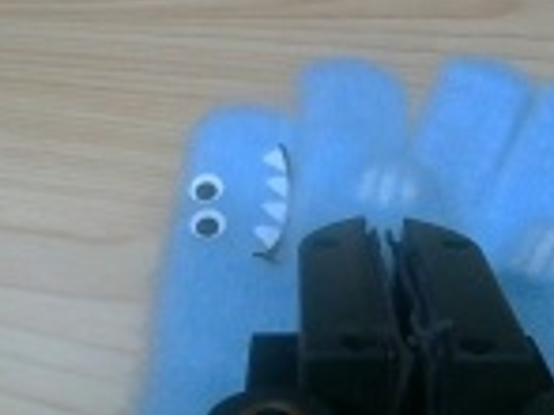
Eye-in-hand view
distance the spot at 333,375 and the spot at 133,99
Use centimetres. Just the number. 15.8
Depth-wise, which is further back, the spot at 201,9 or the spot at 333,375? spot at 201,9
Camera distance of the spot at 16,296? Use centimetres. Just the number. 19.1
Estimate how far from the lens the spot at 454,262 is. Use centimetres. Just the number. 10.3
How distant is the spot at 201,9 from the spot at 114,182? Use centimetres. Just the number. 6.4
